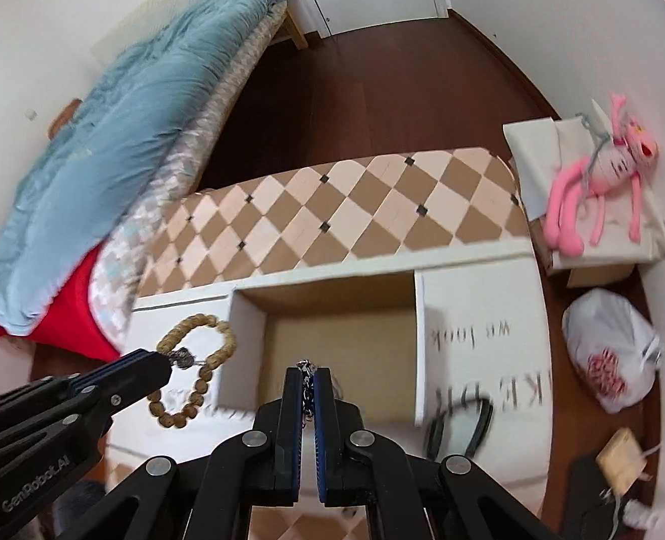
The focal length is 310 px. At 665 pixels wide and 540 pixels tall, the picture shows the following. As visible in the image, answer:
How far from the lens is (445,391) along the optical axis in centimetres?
26.1

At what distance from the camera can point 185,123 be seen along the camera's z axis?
0.632m

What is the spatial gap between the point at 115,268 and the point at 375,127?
1041 mm

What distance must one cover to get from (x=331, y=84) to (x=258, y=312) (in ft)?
4.841

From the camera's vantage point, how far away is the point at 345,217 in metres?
0.388

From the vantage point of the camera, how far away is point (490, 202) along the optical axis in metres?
0.336

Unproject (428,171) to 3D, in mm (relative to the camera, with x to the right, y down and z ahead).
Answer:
(127, -131, 382)

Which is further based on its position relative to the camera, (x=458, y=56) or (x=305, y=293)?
(x=458, y=56)

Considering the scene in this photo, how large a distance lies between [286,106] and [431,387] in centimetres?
151.7

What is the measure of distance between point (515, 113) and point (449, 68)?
0.460m

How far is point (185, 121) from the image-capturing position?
2.064ft

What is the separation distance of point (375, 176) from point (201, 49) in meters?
0.749

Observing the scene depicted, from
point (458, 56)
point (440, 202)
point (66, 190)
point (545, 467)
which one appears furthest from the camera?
point (458, 56)

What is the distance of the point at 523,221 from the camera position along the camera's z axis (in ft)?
1.028

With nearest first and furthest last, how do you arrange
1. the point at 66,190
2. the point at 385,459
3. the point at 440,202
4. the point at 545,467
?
the point at 385,459 < the point at 545,467 < the point at 440,202 < the point at 66,190

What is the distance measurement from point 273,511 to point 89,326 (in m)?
0.486

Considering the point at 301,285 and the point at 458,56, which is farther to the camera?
the point at 458,56

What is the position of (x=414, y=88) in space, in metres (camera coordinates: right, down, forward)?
(0.382, -0.828, 1.205)

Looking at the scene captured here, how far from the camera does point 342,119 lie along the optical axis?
122.2cm

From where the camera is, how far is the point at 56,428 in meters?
0.061

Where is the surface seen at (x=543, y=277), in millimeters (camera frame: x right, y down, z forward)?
(567, 5, 691)

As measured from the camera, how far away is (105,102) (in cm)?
102.0
